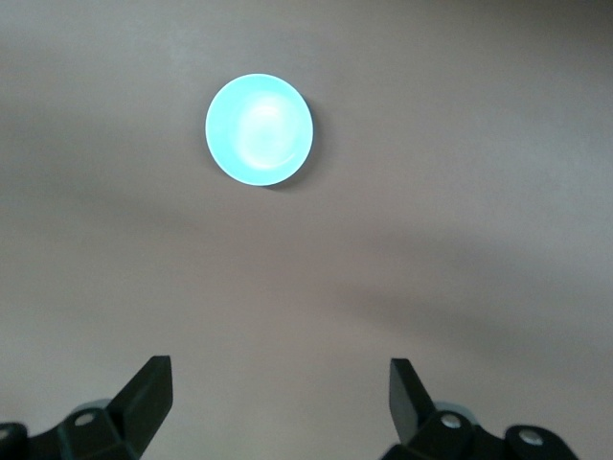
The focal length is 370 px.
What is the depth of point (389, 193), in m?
0.455
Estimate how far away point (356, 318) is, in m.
0.499
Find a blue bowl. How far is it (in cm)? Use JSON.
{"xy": [259, 126], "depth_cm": 44.3}
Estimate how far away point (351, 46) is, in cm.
41.9
